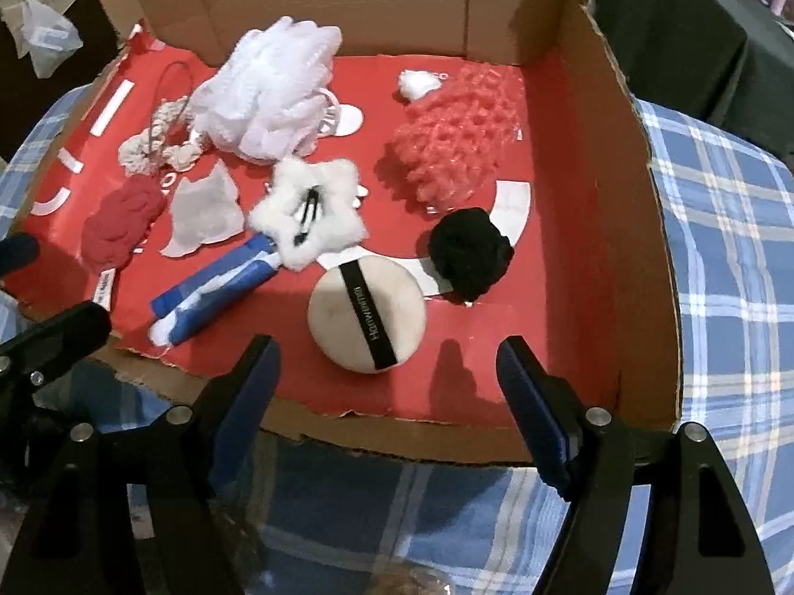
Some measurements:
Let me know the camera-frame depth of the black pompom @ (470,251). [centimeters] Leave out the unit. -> 15.2
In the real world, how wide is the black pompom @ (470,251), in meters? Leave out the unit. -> 0.032
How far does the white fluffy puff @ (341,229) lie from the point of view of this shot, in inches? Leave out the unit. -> 7.0
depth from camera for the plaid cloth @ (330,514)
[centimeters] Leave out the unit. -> 12.9
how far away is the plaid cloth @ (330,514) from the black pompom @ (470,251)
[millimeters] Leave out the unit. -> 133
